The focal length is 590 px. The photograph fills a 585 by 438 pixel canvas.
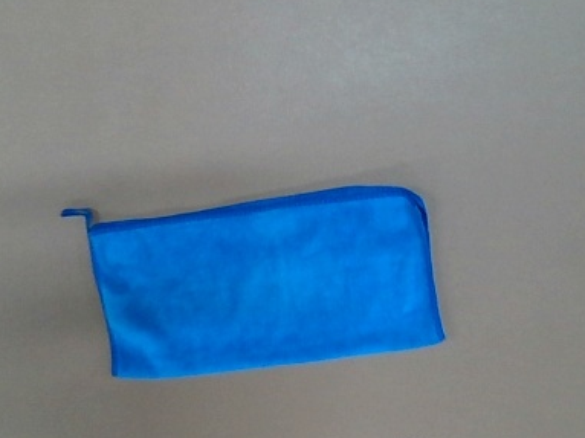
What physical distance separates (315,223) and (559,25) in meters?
0.251

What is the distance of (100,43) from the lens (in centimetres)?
47.7

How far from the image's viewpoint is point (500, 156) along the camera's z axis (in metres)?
0.503

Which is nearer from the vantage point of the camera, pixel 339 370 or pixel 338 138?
pixel 338 138

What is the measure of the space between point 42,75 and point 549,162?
427 millimetres

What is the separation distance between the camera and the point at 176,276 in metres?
0.517

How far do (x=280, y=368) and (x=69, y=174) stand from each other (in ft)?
0.831

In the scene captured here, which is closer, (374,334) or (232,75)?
(232,75)

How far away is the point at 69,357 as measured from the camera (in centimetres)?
52.9

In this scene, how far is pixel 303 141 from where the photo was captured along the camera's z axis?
49.7cm

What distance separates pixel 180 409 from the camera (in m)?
0.541

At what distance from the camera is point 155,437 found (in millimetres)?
546

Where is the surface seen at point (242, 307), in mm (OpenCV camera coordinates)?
(-45, 79, 524)

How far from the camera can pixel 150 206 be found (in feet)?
1.656

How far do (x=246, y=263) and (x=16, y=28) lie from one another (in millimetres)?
272

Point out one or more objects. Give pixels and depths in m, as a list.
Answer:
- towel (269,280): 0.520 m

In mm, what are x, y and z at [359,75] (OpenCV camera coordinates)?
(54, -116, 487)

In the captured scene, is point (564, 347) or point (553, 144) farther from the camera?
point (564, 347)
